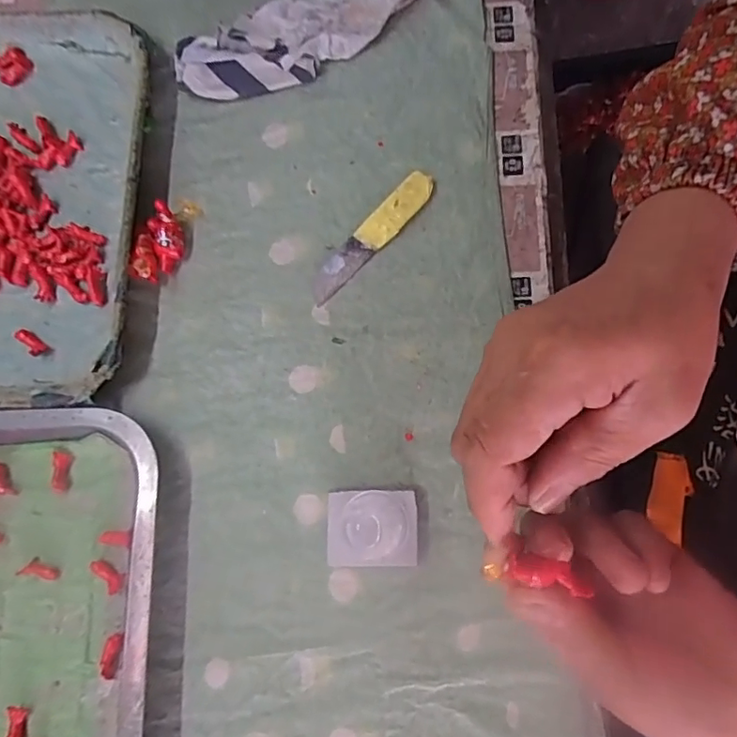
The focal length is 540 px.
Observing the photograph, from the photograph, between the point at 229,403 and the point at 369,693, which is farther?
the point at 229,403

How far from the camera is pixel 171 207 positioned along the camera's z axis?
372 millimetres

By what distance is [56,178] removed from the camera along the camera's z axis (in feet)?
1.275

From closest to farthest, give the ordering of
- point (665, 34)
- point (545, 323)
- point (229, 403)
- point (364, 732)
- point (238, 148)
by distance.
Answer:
point (545, 323) → point (364, 732) → point (229, 403) → point (238, 148) → point (665, 34)

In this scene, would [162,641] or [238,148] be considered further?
[238,148]

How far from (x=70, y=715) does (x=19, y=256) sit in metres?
0.270

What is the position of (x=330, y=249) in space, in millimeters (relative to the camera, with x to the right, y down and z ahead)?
(-22, -74, 354)

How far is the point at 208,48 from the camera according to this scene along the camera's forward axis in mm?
374

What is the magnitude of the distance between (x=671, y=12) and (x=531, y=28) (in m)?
1.099

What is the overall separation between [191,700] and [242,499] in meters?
0.110

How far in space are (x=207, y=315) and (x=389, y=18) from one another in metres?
0.233

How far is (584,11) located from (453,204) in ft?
3.624

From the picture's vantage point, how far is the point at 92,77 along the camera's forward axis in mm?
403

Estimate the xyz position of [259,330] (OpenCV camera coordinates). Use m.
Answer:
(-0.065, -0.023, 0.348)

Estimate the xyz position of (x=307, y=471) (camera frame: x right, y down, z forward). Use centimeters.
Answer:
(-3.4, 6.2, 32.3)

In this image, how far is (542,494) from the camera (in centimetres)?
21.2

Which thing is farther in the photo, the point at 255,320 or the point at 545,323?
the point at 255,320

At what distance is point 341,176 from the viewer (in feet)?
1.197

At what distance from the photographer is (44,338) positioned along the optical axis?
0.364m

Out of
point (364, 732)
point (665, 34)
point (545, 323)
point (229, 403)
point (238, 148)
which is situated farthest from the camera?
point (665, 34)

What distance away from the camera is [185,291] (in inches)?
14.30

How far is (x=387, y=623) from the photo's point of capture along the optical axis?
11.68 inches

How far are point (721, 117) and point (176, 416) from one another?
324mm
